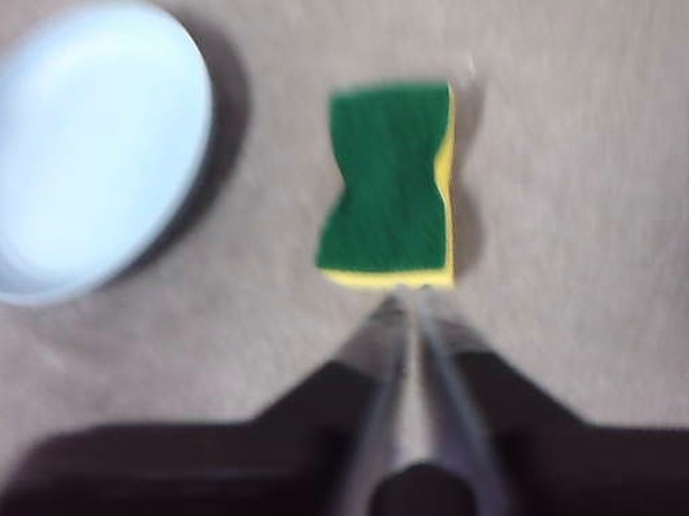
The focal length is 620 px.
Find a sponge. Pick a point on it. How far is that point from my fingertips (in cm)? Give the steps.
Where the fingertips would meet: pixel (413, 304), depth ≈ 13.4 cm
Sponge: pixel (385, 238), depth ≈ 29.3 cm
Forward = object depth − fingertip depth = 29.3 − 13.4 = 15.9 cm
Right of the fingertips ≈ -1.3 cm
Down from the fingertips ≈ -0.1 cm
Straight-line distance = √(forward² + right² + down²) = √(15.9² + (-1.3)² + (-0.1)²) = 16.0 cm
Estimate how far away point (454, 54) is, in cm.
35.3
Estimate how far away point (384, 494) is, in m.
0.098
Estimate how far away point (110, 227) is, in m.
0.379
